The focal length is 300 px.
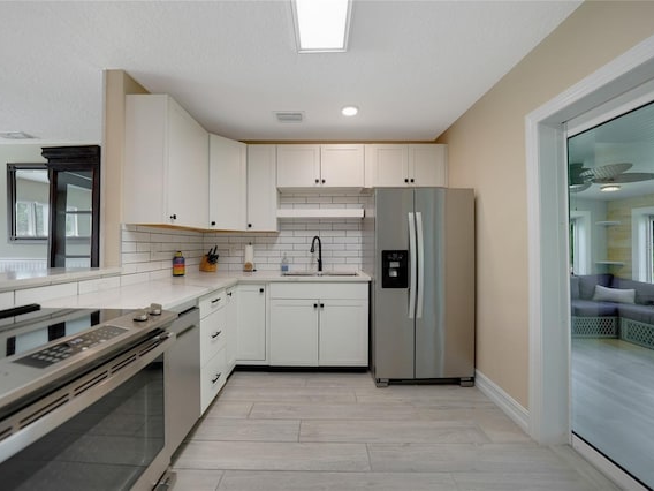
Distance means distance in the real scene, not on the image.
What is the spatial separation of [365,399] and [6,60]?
353 cm

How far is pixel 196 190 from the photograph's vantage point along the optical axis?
262 centimetres

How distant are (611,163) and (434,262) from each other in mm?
1276

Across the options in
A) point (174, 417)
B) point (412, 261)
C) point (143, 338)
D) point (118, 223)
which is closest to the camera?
point (143, 338)

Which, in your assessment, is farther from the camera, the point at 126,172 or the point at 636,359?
the point at 126,172

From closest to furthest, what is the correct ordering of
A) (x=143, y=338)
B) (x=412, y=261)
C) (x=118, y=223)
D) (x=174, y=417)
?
(x=143, y=338) → (x=174, y=417) → (x=118, y=223) → (x=412, y=261)

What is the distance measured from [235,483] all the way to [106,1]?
252cm

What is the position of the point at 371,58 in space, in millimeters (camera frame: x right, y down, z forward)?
(281, -1199, 1937)

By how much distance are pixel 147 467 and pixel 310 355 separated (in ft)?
5.44

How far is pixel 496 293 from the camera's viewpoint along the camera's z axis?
92.3 inches

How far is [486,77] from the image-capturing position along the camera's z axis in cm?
220

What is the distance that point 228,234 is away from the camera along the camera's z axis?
137 inches

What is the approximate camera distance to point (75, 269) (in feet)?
5.97

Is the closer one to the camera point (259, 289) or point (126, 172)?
point (126, 172)

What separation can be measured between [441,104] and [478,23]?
3.04 ft

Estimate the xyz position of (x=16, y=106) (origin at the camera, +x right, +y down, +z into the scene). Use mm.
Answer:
(-2874, -1283, 2703)

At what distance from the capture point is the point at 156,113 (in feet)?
6.89

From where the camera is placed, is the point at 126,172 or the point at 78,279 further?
the point at 126,172

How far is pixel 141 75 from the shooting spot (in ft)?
6.85

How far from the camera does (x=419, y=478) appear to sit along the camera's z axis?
1.58 metres

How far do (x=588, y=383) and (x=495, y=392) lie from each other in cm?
65

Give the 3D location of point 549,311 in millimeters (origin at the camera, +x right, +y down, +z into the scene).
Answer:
(1361, 406, 1881)

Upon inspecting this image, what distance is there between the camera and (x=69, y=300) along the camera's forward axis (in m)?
1.53
